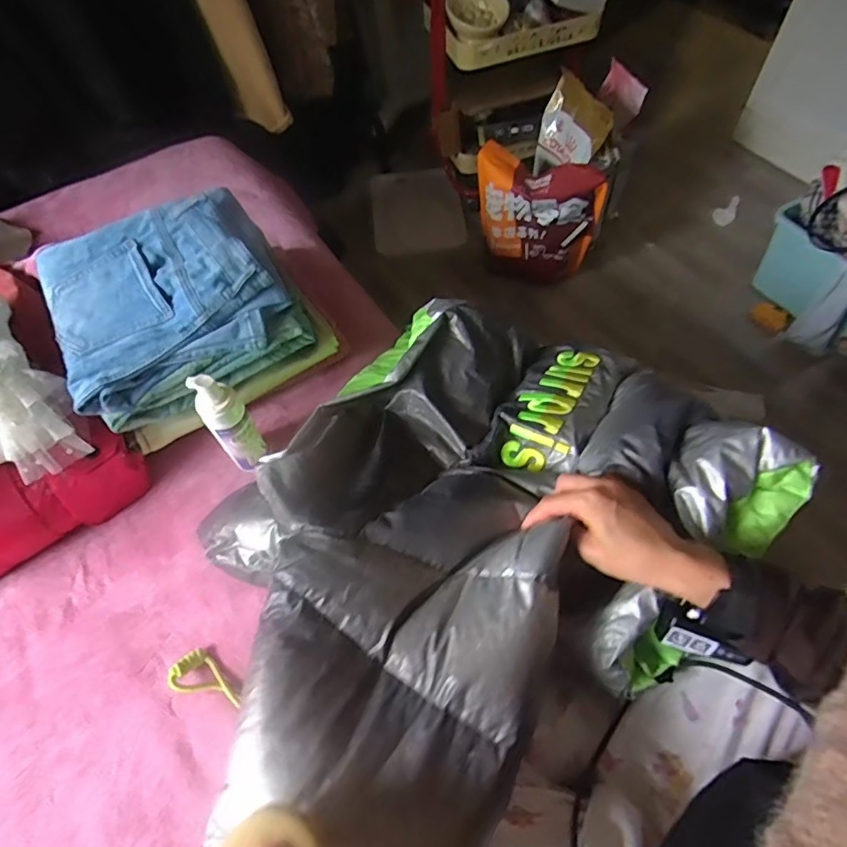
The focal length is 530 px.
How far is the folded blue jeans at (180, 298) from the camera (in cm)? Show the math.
Edge pixels: (60, 349), (277, 268)
Actual size: about 28.3 cm
Size in pixels = sqrt((277 - 60)^2 + (349 - 268)^2) = 232 px
Distance = focal length * actual size / size in pixels = 530 * 28.3 / 232 = 64.7 cm
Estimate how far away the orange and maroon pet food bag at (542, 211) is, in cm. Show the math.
Edge pixels: (487, 142), (573, 273)
Actual size: about 39.5 cm
Size in pixels = sqrt((573 - 487)^2 + (273 - 142)^2) = 157 px
Distance = focal length * actual size / size in pixels = 530 * 39.5 / 157 = 133.3 cm
